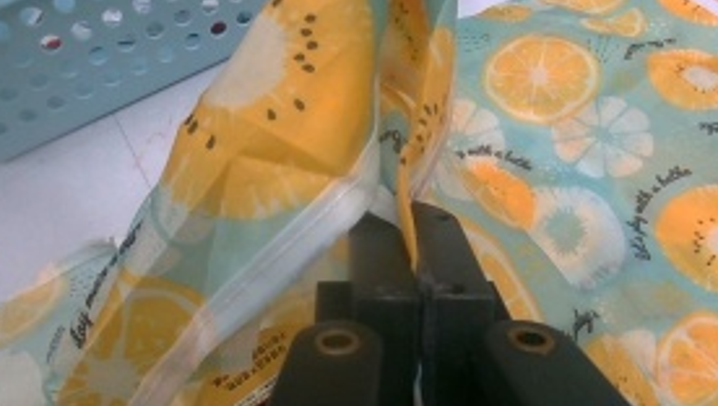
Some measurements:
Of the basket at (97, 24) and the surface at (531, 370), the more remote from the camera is the basket at (97, 24).
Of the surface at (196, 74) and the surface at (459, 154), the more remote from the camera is the surface at (196, 74).
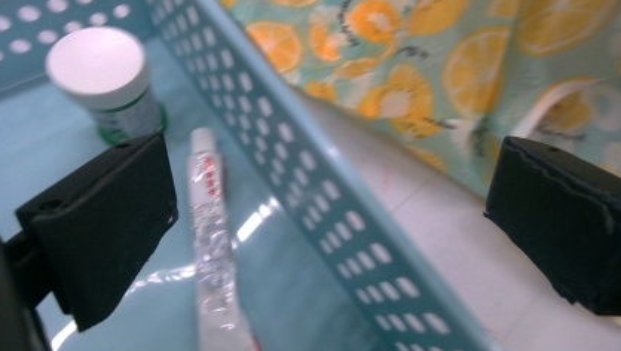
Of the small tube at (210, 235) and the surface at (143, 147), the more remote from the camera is the small tube at (210, 235).
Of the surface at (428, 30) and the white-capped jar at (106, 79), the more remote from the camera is the surface at (428, 30).
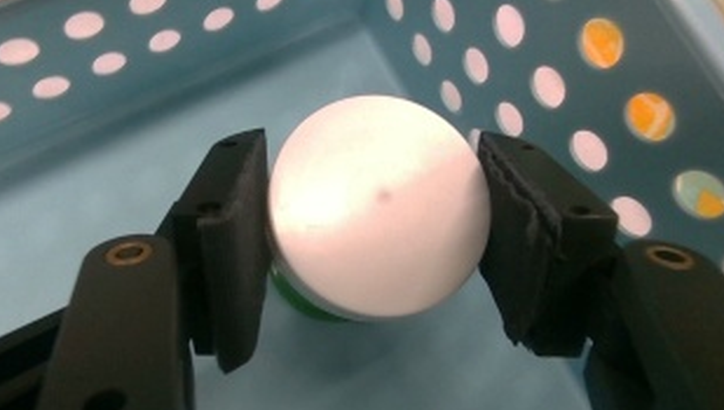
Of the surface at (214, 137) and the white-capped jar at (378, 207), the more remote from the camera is the surface at (214, 137).
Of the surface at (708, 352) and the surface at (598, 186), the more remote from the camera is the surface at (598, 186).
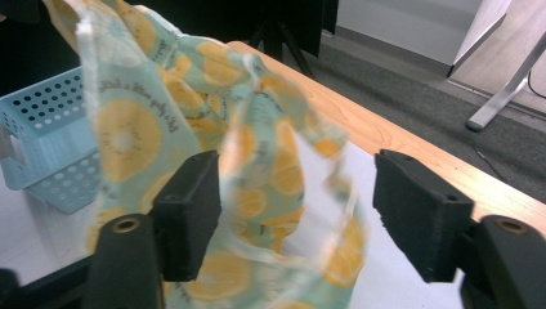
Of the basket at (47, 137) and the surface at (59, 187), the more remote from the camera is the basket at (47, 137).
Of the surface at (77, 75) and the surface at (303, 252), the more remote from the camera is the surface at (77, 75).
